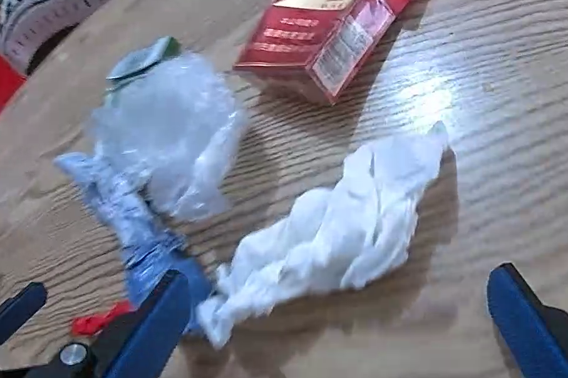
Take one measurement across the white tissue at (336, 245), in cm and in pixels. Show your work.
Real size ≈ 3.9 cm
Opposite edges: (298, 196), (367, 284)
Size in the image = √((367 - 298)² + (284 - 196)²) = 112 px
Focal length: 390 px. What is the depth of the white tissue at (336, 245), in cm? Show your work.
Depth = focal length · real size / size in the image = 390 · 3.9 / 112 = 13.6 cm
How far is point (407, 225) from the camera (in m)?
0.129
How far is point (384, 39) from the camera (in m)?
0.178
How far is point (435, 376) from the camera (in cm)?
12.0
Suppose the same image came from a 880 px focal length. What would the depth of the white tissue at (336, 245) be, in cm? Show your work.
Depth = focal length · real size / size in the image = 880 · 3.9 / 112 = 30.6 cm
